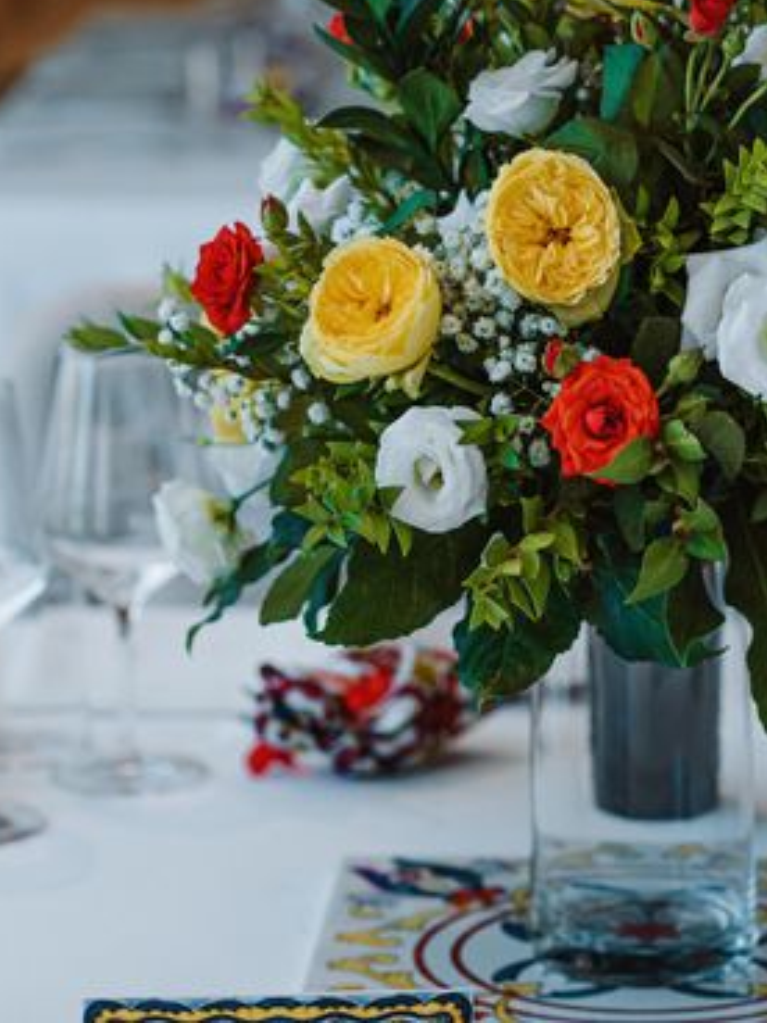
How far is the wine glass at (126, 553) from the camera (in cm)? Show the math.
Edge pixels: (112, 355), (132, 797)
Real size ≈ 21.2 cm
Size in the image = √((132 − 112)² + (797 − 355)²) = 442 px
Focal length ≈ 4770 px
Distance = focal length × real size ÷ size in the image = 4770 × 21.2 ÷ 442 = 228.8 cm
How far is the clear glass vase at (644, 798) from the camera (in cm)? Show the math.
Edge pixels: (596, 635), (605, 972)
Real size ≈ 14.6 cm
Size in the image = √((605 − 596)² + (972 − 635)²) = 337 px
Distance = focal length × real size ÷ size in the image = 4770 × 14.6 ÷ 337 = 206.7 cm
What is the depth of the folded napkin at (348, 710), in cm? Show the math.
Edge pixels: (245, 753), (480, 715)
Real size ≈ 11.5 cm
Size in the image = √((480 − 245)² + (753 − 715)²) = 238 px
Distance = focal length × real size ÷ size in the image = 4770 × 11.5 ÷ 238 = 230.5 cm
